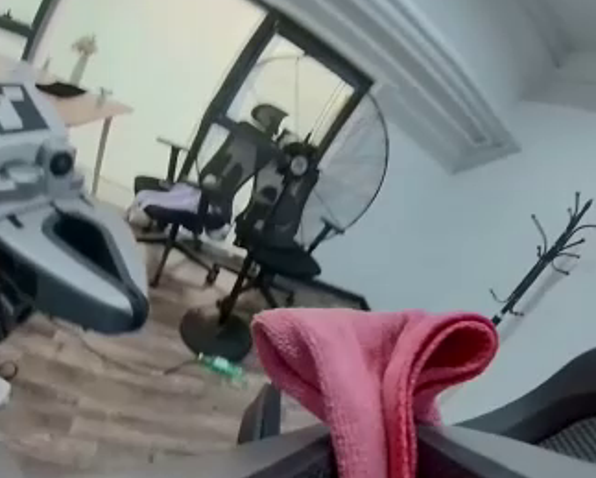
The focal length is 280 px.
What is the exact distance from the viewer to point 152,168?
2362 millimetres

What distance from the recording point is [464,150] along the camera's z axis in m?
2.296

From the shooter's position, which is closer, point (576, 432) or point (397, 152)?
point (576, 432)

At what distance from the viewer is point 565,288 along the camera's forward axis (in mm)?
1028

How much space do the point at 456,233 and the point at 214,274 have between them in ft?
6.122

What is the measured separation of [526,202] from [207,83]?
8.222 feet

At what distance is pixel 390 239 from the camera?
2.656 metres

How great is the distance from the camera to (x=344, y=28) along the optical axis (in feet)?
6.190

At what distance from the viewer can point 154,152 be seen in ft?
7.564

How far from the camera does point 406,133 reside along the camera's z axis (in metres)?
2.284

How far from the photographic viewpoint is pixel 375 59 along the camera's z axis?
1.998m

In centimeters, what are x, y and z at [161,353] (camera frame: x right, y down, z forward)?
(-69.4, 52.4, 130.7)

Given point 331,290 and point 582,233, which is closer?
point 582,233

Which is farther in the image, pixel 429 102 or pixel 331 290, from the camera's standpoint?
pixel 331 290

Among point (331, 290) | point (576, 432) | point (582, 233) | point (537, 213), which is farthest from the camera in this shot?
point (331, 290)

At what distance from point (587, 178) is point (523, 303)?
3.068 feet

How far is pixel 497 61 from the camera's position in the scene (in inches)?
70.02

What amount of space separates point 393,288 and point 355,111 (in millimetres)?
1602

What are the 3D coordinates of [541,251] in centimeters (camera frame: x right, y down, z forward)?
(138.9, 2.6, 120.6)

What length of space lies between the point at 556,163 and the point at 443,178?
1.106 meters

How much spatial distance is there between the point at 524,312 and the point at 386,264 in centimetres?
155.7

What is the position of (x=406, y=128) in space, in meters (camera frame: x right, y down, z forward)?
(0.890, -0.999, 2.262)

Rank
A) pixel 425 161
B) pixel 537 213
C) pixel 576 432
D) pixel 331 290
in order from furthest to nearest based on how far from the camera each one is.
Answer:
pixel 331 290 > pixel 425 161 > pixel 537 213 > pixel 576 432
